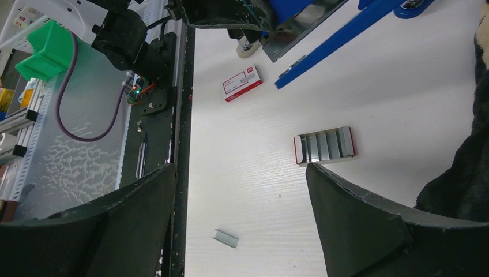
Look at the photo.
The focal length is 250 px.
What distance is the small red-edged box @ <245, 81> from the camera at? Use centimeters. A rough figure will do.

41

